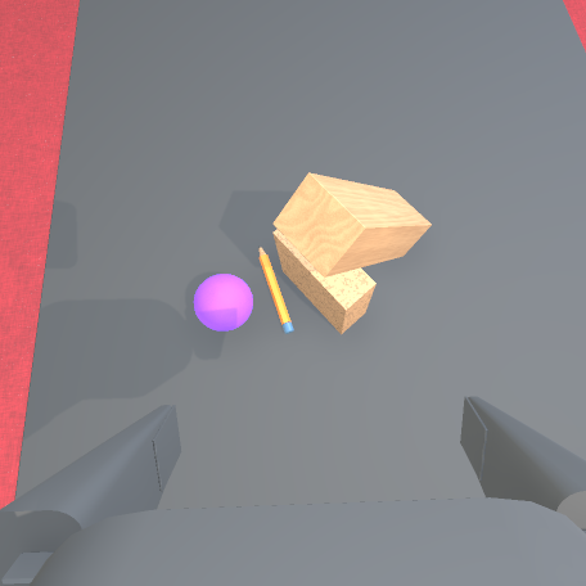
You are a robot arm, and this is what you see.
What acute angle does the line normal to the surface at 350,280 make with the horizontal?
90°.
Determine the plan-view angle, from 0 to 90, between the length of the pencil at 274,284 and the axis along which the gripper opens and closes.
71°.
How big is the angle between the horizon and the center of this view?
72°.
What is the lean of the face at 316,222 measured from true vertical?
51°.
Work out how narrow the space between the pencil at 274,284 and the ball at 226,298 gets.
0.9 in.
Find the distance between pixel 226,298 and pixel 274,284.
2.6 in.
